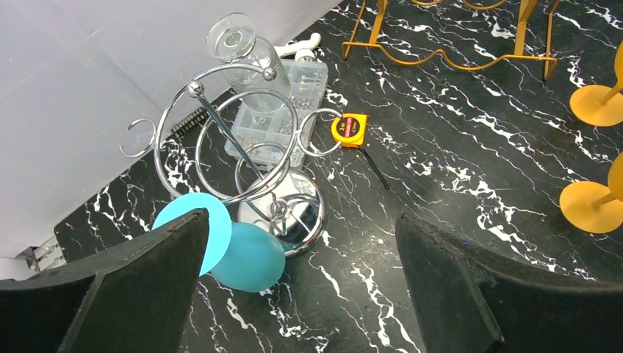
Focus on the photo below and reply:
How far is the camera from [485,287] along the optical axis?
7.6 centimetres

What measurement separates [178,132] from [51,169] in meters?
0.214

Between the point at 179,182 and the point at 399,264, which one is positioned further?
the point at 179,182

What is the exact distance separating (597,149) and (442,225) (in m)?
0.255

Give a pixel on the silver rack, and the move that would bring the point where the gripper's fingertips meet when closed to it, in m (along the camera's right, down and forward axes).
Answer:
(305, 202), offset (0.002, 0.019, 0.355)

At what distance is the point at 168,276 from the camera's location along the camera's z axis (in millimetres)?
107

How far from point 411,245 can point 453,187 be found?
0.399 m

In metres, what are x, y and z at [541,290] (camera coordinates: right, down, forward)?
(0.044, 0.021, 0.059)

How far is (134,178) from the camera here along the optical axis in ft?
1.985

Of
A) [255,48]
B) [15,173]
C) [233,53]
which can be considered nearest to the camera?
[233,53]

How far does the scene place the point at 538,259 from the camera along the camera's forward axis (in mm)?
426

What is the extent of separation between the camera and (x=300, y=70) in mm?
573

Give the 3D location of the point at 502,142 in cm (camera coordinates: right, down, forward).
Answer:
(30.9, -5.8, 49.4)

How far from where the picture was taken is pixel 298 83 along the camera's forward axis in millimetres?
560

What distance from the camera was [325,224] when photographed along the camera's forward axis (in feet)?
1.637

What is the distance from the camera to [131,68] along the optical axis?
49.2cm

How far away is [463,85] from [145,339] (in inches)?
23.25

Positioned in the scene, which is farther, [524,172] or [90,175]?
[90,175]

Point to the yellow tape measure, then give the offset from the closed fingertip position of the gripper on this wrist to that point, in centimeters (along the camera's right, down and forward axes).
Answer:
[348,129], offset (7.4, -10.2, 38.2)
